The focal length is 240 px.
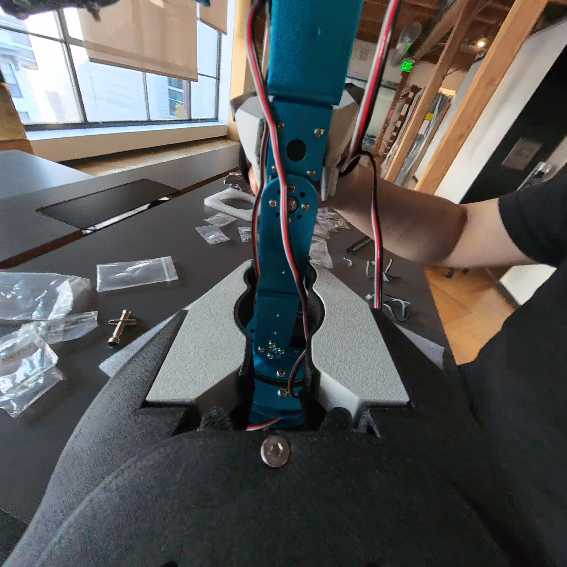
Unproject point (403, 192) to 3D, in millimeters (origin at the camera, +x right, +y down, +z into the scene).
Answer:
(156, -118, 314)

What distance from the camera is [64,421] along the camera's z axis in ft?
0.630

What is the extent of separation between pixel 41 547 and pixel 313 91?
0.128 meters

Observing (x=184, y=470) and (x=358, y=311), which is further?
(x=358, y=311)

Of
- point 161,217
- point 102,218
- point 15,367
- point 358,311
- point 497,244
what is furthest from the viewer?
point 161,217

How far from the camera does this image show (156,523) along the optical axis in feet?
0.136

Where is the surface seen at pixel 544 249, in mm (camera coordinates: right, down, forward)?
(306, -41, 282)

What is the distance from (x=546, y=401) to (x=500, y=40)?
3069 mm

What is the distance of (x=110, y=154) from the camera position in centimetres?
360.7

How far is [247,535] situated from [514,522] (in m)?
0.296

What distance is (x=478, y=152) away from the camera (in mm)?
4562

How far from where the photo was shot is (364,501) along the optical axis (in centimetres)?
4.3

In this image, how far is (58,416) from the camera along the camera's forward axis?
194 millimetres

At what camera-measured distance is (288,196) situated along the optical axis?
0.103 meters

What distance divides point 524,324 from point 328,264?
0.274 metres

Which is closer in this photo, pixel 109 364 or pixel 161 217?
pixel 109 364

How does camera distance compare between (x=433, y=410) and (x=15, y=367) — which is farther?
(x=15, y=367)

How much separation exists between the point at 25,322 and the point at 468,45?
25.569ft

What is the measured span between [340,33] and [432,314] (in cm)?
43.5

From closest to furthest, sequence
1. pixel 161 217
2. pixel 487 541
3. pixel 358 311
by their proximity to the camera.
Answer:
pixel 487 541 → pixel 358 311 → pixel 161 217

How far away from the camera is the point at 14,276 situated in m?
0.274

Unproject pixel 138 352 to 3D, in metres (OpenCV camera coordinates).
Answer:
(-0.046, 0.022, 0.078)

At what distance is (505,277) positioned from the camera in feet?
9.748
